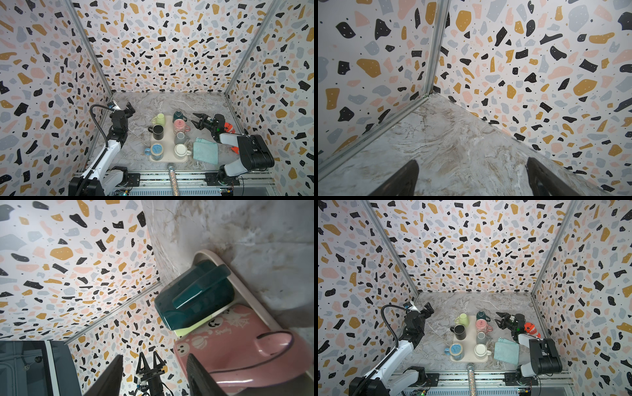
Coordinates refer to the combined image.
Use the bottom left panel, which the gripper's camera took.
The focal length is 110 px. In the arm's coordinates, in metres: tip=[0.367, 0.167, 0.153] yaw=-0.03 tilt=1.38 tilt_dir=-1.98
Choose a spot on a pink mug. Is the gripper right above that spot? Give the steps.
Pink mug: pixel (229, 344)
Going straight down, the gripper lands at: (296, 280)
Offset right in the picture ≈ 0.046 m (measured parallel to the ground, though from here the point appears left of the landing spot)
Offset up in the picture ≈ -0.037 m
Picture right, in the arm's axes = (cos(yaw), sin(yaw)) = (cos(-0.03), sin(-0.03)) = (1.000, -0.030)
Picture up, in the arm's axes = (-sin(yaw), cos(yaw)) = (0.030, 1.000)
Move = offset right · picture right + offset up · picture up = 0.046 · (1.000, -0.030) + (-0.037) · (0.030, 1.000) = (0.045, -0.038) m
Target = tip + move = (0.367, 0.167) + (0.045, -0.038) = (0.412, 0.129) m
Length of the move = √(0.045² + (-0.038)²) = 0.059 m
Lined up (within 0.02 m)? 0.059 ≥ 0.02, so no
